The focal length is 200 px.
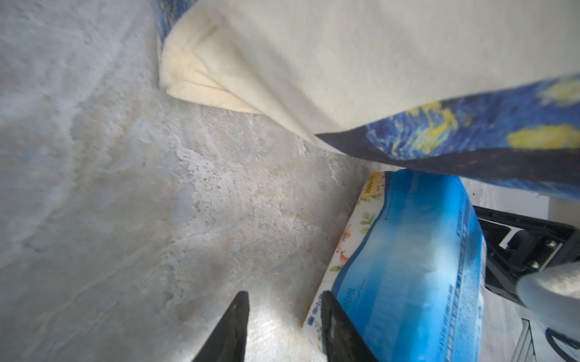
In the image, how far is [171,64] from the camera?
98 millimetres

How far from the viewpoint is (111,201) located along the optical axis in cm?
9.0

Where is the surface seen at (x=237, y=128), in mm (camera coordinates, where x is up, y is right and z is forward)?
(32, -30, 126)

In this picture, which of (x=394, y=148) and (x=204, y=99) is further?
(x=204, y=99)

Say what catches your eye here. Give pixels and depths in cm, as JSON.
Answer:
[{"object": "pack", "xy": [408, 266], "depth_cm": 10.7}]

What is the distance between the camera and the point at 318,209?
0.155m

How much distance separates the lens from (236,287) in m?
0.115

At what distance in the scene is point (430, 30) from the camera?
49 mm

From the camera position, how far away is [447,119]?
0.063 meters

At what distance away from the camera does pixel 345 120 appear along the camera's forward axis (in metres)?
0.077

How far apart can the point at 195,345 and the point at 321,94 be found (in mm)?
123

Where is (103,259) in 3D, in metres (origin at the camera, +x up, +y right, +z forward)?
(-0.030, -0.078, 0.086)

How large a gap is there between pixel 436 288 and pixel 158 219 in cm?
14.2

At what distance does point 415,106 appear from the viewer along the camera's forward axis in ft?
0.207

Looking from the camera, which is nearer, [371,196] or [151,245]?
[151,245]

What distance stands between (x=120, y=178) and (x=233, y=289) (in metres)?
0.077

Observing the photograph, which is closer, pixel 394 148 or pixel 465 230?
pixel 394 148

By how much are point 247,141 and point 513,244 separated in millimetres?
304
